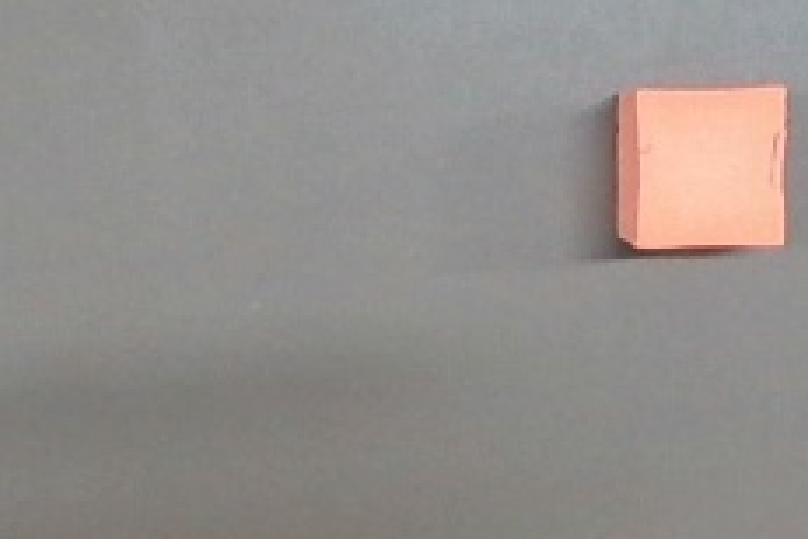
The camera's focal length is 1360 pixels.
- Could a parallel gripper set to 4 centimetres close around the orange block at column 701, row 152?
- No
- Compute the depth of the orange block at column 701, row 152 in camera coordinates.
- As far as I can tell, the orange block at column 701, row 152 is 54.5 centimetres from the camera.
